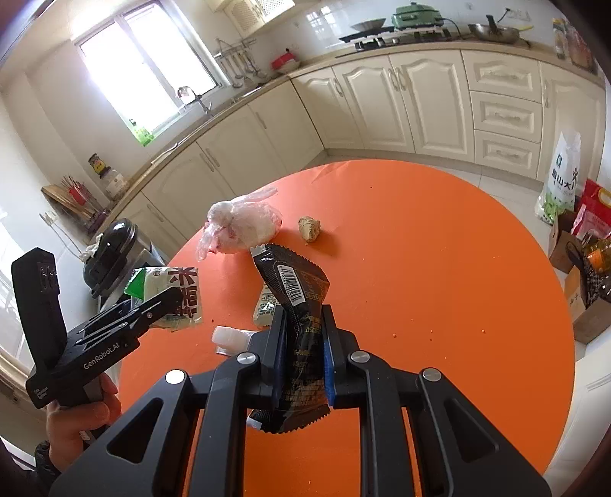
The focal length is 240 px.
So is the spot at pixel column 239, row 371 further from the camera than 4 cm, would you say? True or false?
true
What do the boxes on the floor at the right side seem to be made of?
They seem to be made of cardboard.
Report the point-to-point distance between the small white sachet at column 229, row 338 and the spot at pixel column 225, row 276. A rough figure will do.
11 cm
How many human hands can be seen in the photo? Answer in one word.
One
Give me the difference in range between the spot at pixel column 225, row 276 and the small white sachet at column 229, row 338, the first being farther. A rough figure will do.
9 cm
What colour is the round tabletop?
The round tabletop is orange.
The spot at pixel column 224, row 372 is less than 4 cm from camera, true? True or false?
false
